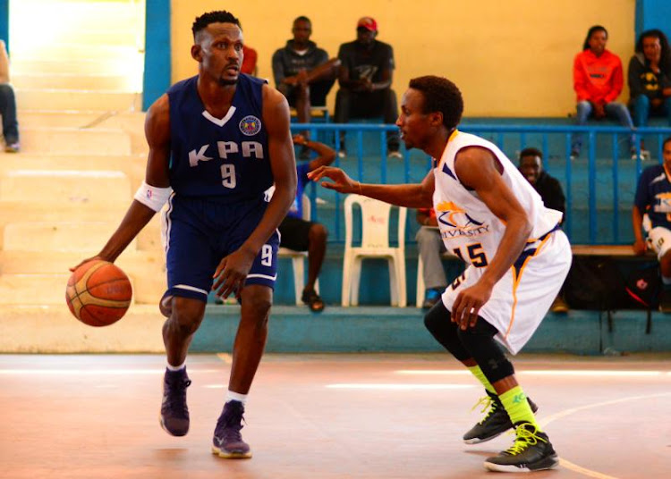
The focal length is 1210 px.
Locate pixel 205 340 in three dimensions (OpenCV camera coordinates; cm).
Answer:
(-104, 80, 959)

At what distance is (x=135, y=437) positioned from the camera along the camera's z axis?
5.35m

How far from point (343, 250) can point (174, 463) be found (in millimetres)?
6182

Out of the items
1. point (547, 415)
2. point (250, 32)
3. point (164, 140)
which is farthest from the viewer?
point (250, 32)

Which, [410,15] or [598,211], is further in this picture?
[410,15]

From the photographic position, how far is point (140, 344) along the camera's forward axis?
31.4 ft

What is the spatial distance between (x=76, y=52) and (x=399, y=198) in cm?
926

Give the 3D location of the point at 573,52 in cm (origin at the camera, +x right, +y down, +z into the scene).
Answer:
(281, -221, 1420)

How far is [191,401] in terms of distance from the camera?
6.58 meters

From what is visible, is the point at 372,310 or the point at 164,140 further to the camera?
the point at 372,310

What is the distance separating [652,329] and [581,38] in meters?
5.26

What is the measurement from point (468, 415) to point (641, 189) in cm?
479

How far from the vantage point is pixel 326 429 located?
221 inches

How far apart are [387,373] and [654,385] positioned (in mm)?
1758

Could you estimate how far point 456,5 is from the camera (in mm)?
14156

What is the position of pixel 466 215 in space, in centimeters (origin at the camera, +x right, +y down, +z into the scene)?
(53, -10, 485)

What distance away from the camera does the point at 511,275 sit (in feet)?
15.8

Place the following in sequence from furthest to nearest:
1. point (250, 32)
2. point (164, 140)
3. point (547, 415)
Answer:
1. point (250, 32)
2. point (547, 415)
3. point (164, 140)

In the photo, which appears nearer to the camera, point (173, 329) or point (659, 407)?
point (173, 329)

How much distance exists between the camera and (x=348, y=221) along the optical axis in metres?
10.3

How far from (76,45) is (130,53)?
0.65 m

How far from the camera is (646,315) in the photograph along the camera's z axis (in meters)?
9.96

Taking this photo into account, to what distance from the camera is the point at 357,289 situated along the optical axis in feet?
33.8
